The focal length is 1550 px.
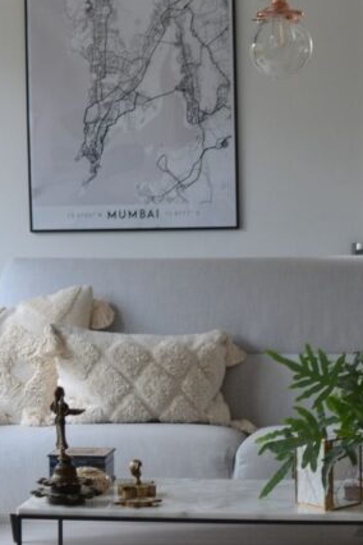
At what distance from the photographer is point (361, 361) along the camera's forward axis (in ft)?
12.6

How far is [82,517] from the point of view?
12.3 feet

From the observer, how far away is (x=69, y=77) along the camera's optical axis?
5874 millimetres

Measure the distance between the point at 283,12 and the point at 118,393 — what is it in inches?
55.5

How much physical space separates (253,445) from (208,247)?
51.6 inches

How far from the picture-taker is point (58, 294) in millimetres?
5348

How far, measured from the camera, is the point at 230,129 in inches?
230

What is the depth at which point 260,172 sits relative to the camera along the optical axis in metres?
5.87

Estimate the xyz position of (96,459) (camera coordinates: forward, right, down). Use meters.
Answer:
(4.10, -0.23, 0.50)

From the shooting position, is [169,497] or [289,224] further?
[289,224]

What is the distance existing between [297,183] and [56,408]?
206 centimetres

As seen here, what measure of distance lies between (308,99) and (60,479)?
2443 millimetres

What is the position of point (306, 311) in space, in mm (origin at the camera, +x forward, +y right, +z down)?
(5378, 428, 134)

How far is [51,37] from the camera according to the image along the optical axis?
19.3ft

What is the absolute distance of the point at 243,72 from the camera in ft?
19.2

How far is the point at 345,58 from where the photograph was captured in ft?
19.2

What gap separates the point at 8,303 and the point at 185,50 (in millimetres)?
1200

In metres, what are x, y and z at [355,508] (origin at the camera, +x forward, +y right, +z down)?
(3.75, 0.42, 0.56)

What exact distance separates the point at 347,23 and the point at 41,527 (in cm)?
219
